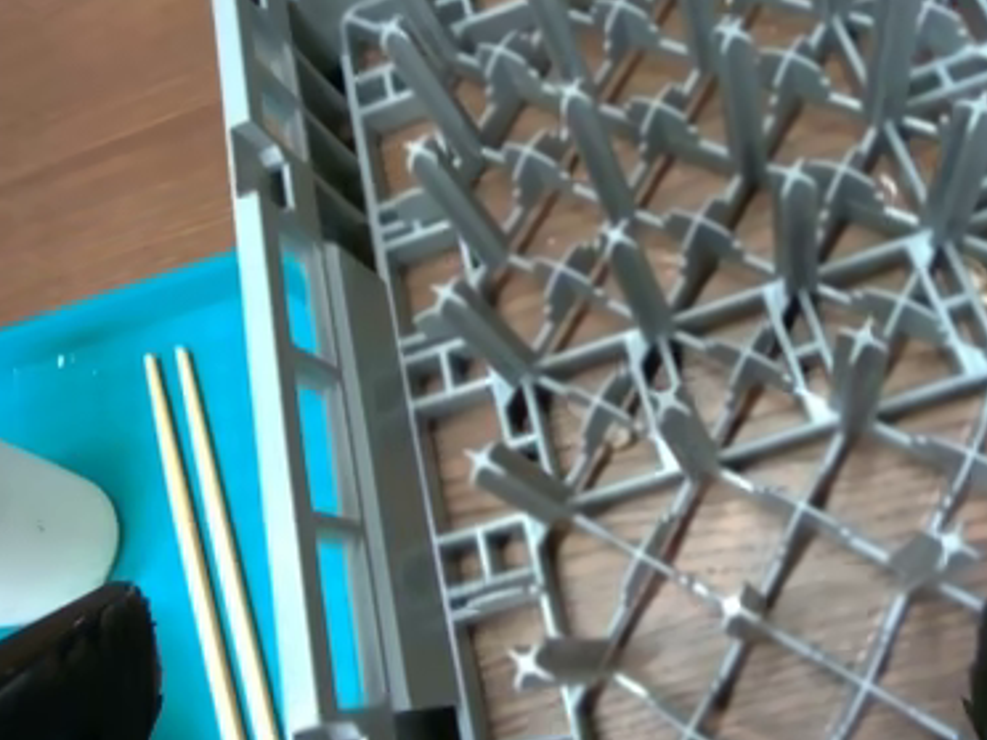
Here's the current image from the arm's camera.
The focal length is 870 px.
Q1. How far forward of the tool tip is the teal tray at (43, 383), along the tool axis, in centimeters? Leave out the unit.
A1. 28

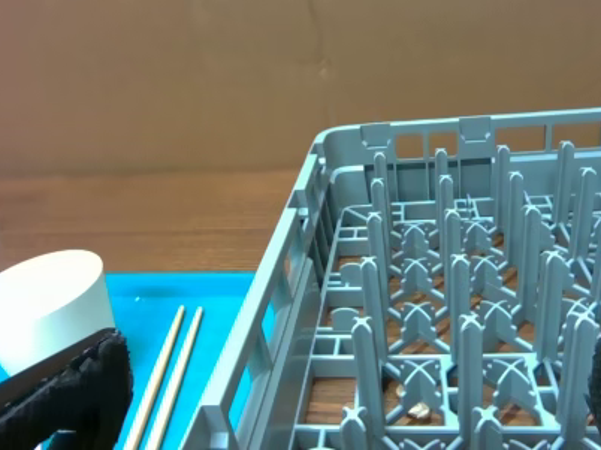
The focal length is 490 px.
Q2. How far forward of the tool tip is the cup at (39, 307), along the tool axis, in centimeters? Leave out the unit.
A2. 16

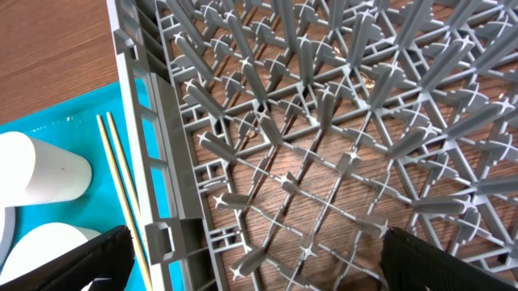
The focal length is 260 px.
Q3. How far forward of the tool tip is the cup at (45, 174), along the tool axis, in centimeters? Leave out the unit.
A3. 16

